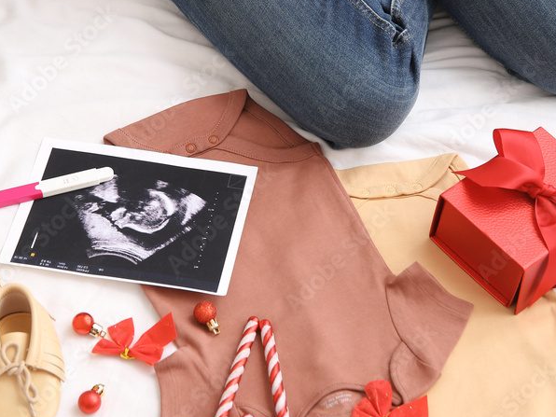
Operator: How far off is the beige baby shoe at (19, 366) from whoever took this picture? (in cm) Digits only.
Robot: 62.4
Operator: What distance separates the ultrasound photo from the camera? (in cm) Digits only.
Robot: 73.4
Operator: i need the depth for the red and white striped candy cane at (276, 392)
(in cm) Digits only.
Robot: 64.2
